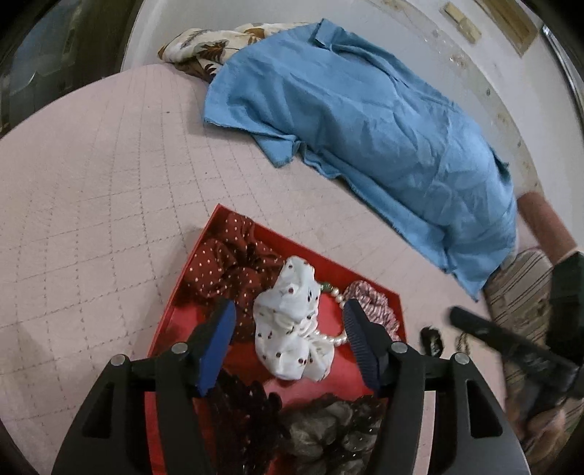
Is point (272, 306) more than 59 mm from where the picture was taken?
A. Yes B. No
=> A. Yes
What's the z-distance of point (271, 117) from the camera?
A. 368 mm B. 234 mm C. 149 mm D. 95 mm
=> A. 368 mm
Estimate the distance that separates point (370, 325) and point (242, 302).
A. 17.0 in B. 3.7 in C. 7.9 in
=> B. 3.7 in
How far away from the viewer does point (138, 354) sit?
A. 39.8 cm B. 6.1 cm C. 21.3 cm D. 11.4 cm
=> D. 11.4 cm
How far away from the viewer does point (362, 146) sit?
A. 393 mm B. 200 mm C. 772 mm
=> A. 393 mm
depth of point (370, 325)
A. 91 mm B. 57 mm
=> A. 91 mm
